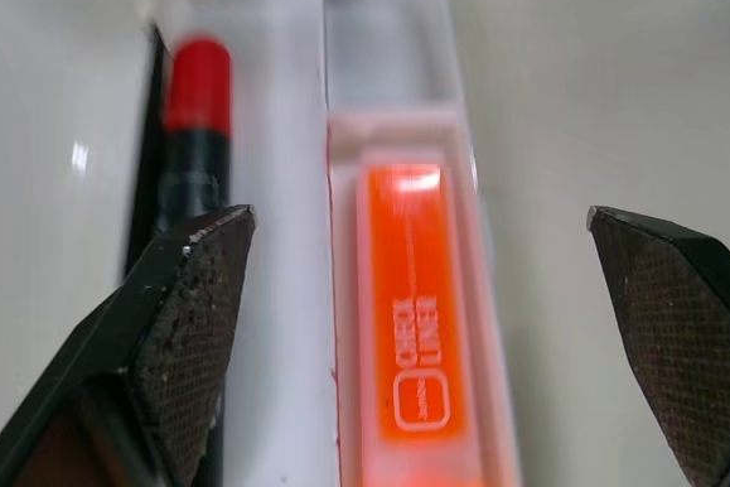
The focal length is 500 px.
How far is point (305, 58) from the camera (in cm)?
15.6
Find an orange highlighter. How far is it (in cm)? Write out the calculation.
Pixel: (416, 389)
Endpoints: (360, 327), (464, 324)
Apparent size = √((464 - 360)² + (327 - 324)²) = 104 px
Actual size ≈ 2.5 cm
Distance from the camera = focal length · actual size / apparent size = 500 · 2.5 / 104 = 12.0 cm
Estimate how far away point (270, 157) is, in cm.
14.3
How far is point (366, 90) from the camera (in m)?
0.154
